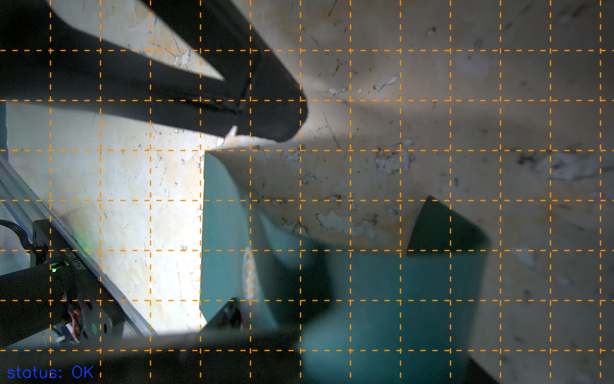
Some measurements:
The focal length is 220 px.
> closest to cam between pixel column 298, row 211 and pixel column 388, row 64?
pixel column 388, row 64
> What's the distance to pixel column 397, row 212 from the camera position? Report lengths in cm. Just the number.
8.4
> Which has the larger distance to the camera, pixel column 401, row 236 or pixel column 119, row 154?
pixel column 119, row 154
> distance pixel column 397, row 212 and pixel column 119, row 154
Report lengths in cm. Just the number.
21.1
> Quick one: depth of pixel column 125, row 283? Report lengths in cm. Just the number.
19.8
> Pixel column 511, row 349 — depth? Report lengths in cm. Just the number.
7.5
